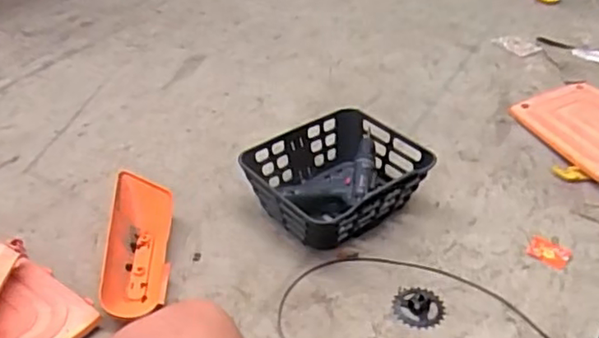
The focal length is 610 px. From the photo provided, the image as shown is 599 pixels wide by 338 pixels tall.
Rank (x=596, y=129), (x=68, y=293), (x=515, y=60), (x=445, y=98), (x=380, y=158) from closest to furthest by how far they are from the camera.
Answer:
(x=68, y=293) → (x=380, y=158) → (x=596, y=129) → (x=445, y=98) → (x=515, y=60)

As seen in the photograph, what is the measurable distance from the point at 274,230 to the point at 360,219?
17.2cm

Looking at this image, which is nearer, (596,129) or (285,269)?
(285,269)

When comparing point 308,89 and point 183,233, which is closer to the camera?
point 183,233

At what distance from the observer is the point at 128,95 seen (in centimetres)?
161.1

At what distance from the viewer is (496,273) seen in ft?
3.657

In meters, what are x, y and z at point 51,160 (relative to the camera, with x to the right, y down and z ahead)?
(-0.559, -0.019, 1.380)

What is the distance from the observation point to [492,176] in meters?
1.334

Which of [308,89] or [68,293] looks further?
[308,89]

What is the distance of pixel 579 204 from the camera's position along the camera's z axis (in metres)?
1.252

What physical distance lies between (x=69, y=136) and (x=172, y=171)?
0.294 meters

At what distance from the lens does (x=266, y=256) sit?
111.5 centimetres

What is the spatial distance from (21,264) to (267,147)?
49.9 cm

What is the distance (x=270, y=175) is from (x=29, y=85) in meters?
0.806

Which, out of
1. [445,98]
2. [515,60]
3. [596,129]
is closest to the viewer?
[596,129]

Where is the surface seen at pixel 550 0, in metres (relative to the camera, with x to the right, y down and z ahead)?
(0.901, -0.605, 2.203)

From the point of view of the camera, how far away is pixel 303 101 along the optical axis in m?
1.568

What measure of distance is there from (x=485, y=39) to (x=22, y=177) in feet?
4.428

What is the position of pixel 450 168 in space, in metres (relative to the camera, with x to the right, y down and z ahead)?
(0.334, -0.001, 1.355)

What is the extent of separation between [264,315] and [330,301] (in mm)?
115

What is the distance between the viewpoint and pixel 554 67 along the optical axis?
1.803 m

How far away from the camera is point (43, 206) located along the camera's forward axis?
1.241 metres

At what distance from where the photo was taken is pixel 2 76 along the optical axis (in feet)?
5.624
